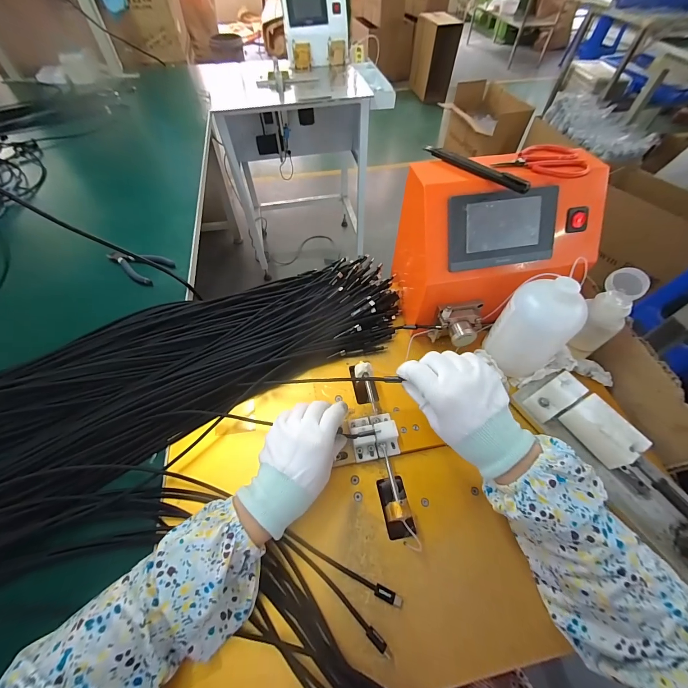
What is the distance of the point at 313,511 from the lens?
0.33 metres

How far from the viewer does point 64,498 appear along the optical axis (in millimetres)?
333

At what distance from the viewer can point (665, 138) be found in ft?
5.43

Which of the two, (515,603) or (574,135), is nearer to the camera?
(515,603)

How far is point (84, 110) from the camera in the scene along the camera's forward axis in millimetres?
1010

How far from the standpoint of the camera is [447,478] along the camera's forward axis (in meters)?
0.36

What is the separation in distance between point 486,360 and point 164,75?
162.9cm

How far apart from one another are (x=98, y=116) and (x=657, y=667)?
1.63 m

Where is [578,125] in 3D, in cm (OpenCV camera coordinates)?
(115.3, -107.5, 150.2)

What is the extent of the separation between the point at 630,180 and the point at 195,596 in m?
1.96

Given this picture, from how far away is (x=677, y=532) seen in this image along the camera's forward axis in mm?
317

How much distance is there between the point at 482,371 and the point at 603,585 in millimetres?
189

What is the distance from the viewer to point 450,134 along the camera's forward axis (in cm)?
215.8

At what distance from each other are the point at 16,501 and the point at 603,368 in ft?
2.43

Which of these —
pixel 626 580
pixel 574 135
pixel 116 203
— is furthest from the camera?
pixel 574 135

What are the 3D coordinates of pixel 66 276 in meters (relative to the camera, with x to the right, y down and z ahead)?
(-0.637, -0.154, 0.699)

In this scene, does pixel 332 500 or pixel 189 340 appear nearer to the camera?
pixel 332 500

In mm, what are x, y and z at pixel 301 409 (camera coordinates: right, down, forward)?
(-47, 72, 337)

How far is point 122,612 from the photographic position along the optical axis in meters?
0.23

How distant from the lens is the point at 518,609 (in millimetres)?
290

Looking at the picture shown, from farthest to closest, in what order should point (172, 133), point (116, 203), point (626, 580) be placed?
1. point (172, 133)
2. point (116, 203)
3. point (626, 580)

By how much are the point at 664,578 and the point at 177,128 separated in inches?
71.74

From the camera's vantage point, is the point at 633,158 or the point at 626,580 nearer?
the point at 626,580
